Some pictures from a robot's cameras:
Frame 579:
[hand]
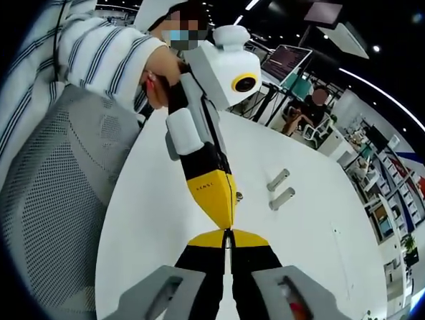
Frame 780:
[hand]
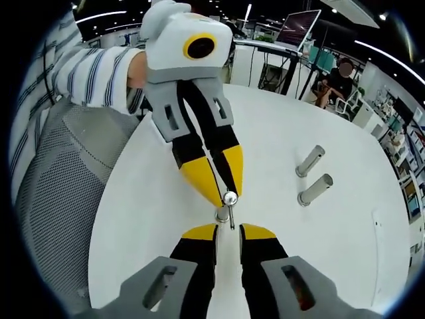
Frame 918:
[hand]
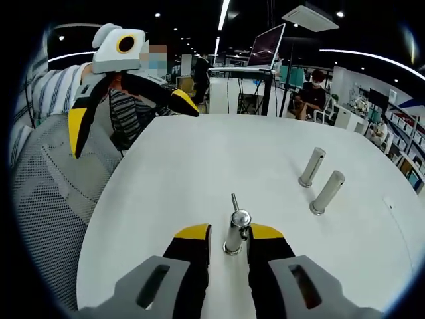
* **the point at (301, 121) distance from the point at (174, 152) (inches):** 19.4
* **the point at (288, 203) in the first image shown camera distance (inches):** 13.2
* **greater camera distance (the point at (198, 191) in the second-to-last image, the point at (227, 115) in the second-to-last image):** point at (227, 115) in the second-to-last image
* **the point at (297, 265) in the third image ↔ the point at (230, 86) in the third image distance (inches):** 76.4
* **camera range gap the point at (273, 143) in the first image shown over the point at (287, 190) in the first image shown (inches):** 10.2
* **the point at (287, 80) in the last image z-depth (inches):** 52.1
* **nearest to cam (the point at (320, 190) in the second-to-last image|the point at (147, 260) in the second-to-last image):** point at (147, 260) in the second-to-last image
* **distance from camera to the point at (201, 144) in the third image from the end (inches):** 4.0
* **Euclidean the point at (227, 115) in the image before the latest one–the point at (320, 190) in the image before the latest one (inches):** 5.9
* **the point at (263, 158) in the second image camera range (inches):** 9.3
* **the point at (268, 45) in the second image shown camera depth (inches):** 13.6
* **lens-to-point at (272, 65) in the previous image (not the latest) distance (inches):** 56.2
